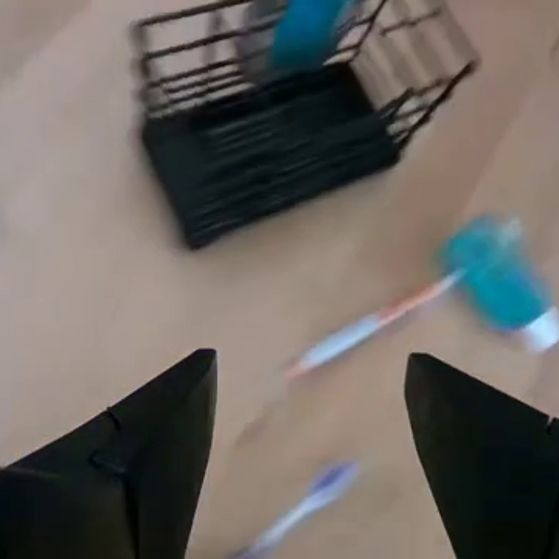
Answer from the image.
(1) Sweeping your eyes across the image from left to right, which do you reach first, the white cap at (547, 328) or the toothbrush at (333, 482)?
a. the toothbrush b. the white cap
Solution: a.
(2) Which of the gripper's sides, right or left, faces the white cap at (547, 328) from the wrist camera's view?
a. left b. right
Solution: b.
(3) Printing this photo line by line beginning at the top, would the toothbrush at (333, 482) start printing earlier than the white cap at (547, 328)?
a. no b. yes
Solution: a.
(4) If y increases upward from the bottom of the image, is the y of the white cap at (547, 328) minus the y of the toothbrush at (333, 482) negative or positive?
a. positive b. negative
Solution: a.
